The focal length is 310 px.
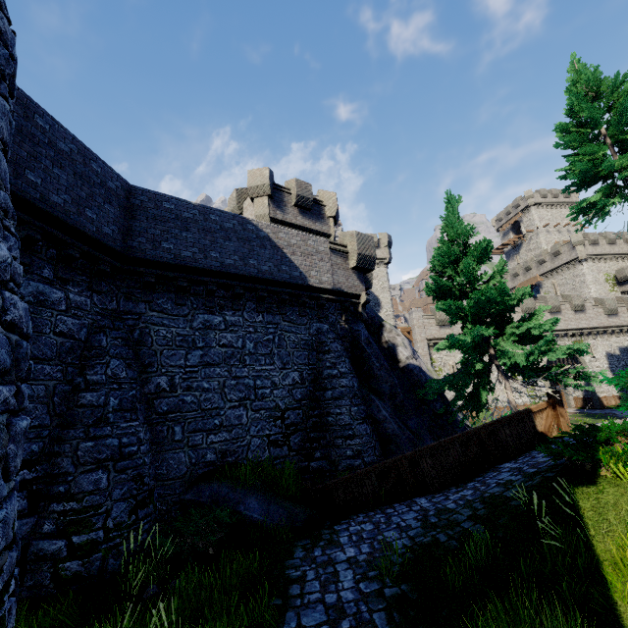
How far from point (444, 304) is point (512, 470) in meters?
5.99

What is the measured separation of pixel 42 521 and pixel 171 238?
26.2ft

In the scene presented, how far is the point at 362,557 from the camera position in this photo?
6445 mm

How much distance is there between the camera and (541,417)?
428 inches

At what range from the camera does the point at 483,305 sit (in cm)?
1194

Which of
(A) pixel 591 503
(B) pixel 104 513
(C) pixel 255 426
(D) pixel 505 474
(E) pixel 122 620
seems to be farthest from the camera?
(C) pixel 255 426

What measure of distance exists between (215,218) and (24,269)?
607cm

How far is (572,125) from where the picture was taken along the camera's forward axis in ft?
57.7

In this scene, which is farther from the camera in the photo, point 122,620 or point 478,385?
point 478,385

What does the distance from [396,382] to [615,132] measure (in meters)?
17.4

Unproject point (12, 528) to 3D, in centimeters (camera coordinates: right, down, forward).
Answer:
(-329, 234, 342)

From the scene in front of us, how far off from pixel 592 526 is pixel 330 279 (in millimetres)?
11256

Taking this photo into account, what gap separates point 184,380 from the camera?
1016cm

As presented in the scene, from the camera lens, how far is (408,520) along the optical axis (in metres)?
7.71

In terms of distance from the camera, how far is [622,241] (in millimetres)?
47562

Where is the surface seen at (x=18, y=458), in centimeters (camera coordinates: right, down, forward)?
(-320, 157, 340)

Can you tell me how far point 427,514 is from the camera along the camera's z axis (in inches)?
305

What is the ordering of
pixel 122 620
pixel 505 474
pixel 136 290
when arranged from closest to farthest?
pixel 122 620 → pixel 505 474 → pixel 136 290

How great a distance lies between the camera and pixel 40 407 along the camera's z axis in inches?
277

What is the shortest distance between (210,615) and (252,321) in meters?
8.43

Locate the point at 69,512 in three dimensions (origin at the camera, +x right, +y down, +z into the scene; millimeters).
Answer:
(-5181, 4205, 6645)

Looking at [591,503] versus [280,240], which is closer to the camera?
[591,503]

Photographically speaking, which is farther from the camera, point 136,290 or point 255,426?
point 255,426
